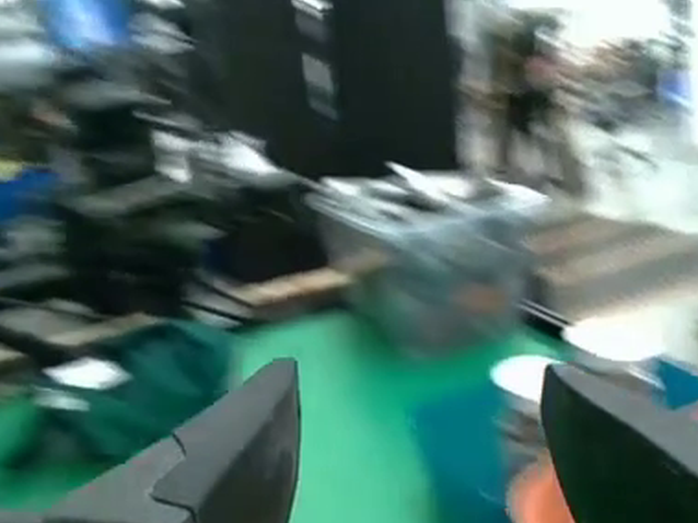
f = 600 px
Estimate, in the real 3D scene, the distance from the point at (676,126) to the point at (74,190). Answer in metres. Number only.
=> 4.54
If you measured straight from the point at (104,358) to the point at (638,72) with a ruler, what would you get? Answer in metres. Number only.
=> 4.41
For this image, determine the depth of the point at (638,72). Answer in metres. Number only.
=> 4.13
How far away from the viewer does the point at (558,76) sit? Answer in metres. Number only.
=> 4.30
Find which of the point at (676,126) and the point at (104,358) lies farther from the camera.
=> point at (676,126)
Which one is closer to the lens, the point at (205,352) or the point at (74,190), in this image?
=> point at (74,190)
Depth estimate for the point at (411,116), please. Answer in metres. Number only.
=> 2.20
